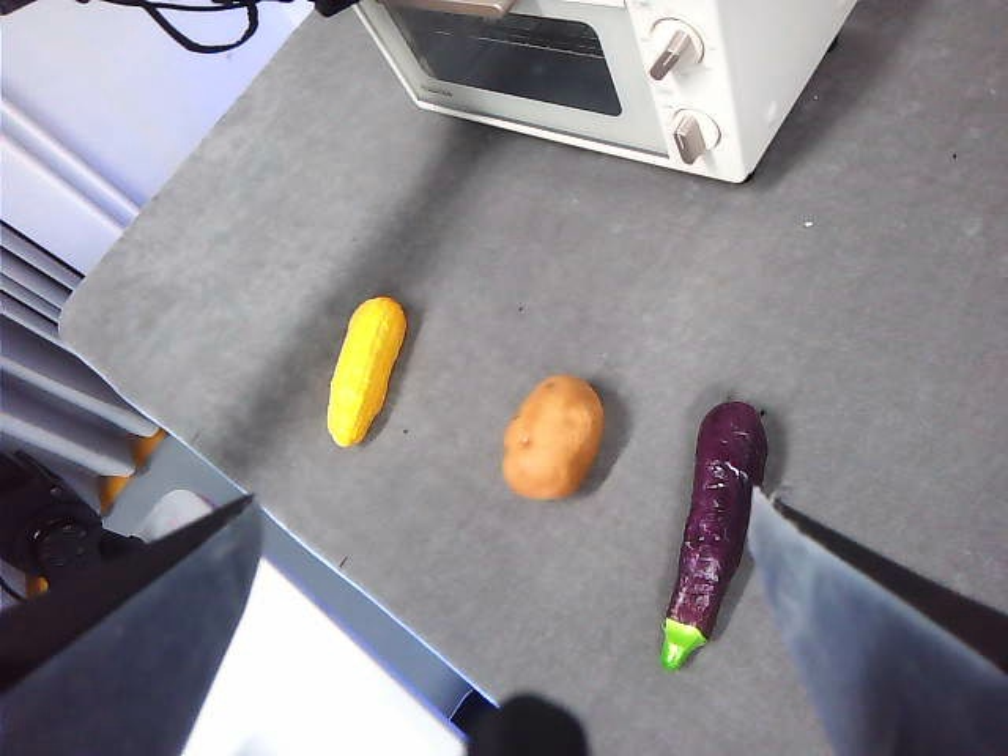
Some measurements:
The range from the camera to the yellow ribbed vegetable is 60 centimeters.
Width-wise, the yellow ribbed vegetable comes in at 4 centimeters.
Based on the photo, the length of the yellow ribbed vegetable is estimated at 13 centimeters.
